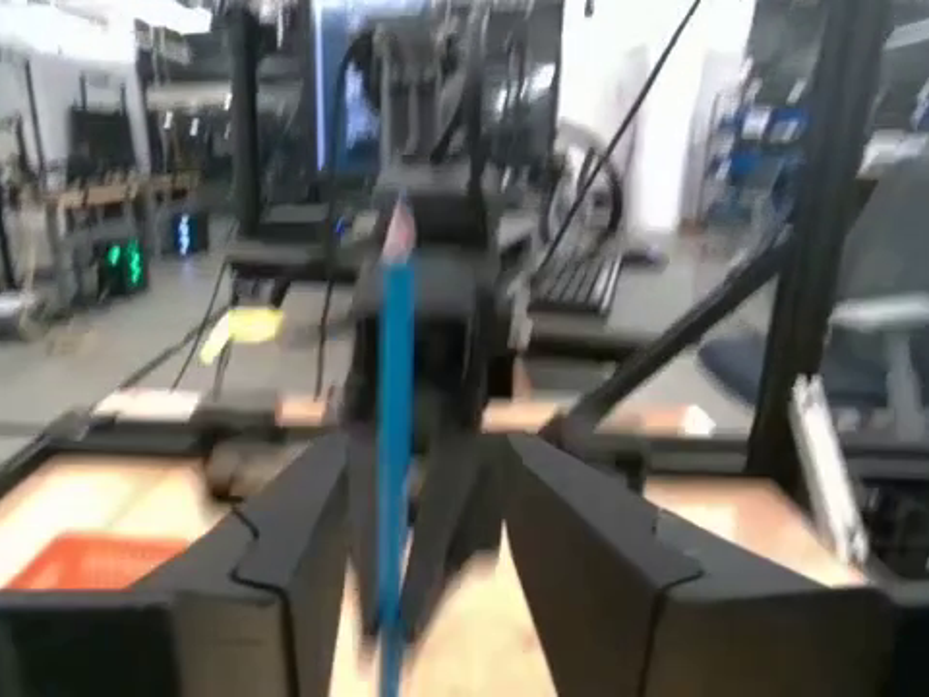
For alignment with the orange basket at x=86, y=562, the direction of travel is left.
The scene depth at the orange basket at x=86, y=562 is 42.3 cm.
